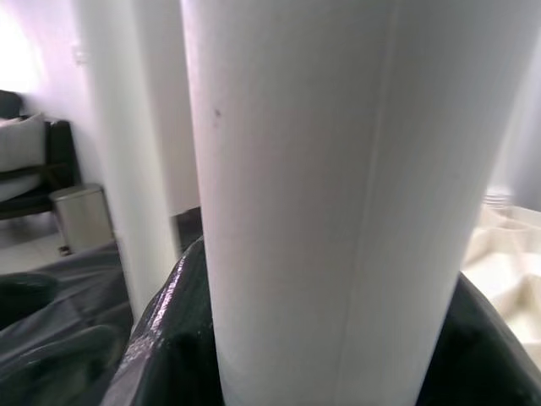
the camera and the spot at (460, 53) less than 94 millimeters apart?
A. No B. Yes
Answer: B
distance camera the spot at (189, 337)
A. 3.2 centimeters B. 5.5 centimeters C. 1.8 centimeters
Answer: B
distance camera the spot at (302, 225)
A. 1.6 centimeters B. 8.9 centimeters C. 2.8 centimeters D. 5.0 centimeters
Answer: D
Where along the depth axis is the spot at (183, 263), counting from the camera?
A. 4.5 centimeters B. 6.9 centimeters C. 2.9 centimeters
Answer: B
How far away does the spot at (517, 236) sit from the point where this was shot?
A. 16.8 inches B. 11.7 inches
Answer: A
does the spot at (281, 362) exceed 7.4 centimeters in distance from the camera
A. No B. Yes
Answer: A
